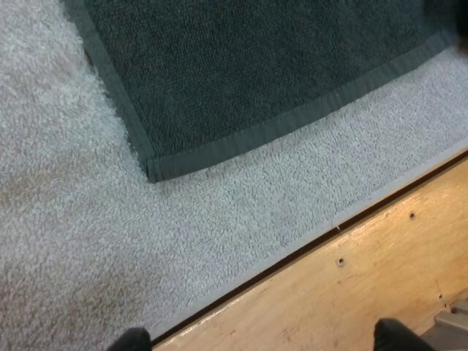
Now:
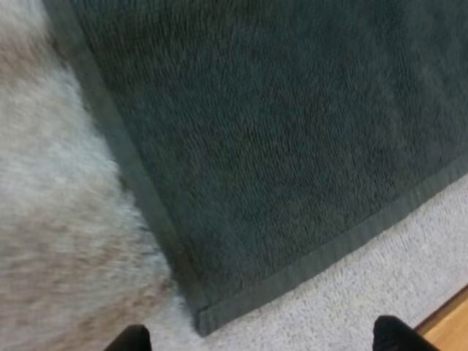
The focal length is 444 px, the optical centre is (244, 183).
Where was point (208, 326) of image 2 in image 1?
[154, 172]
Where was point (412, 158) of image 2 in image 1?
[330, 67]
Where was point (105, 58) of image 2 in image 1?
out of view
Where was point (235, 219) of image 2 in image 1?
[175, 96]
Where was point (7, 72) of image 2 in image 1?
out of view
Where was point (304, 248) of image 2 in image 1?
[236, 127]
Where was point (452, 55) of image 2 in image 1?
out of view
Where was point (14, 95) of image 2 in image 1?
out of view
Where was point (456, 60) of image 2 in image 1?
out of view
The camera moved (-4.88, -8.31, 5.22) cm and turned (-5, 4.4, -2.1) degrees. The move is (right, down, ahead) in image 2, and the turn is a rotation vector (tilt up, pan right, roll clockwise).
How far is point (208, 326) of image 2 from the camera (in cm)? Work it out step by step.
Same point in image 1: (154, 172)
Lens distortion: small
Without the rotation = (154, 172) rotated by (5, -4.4, 2.1) degrees = (118, 128)
Disparity in y = 128 - 326 = -198 px
Pixels from centre = 128 - 183 = -55 px
Depth = (focal length * move down - pixels from centre * move ahead) / disparity = (444 * (-8.31) - (-55) * 5.22) / (-198) = (-3689.64 - (-287.1)) / (-198) = -3402.54 / (-198) = 17.2 cm
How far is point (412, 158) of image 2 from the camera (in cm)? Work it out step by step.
Same point in image 1: (330, 67)
Lens distortion: small
Without the rotation = (330, 67) rotated by (5, -4.4, 2.1) degrees = (302, 29)
Disparity in y = 29 - 158 = -129 px
Pixels from centre = 29 - 183 = -154 px
Depth = (focal length * move down - pixels from centre * move ahead) / disparity = (444 * (-8.31) - (-154) * 5.22) / (-129) = (-3689.64 - (-803.88)) / (-129) = -2885.76 / (-129) = 22.4 cm
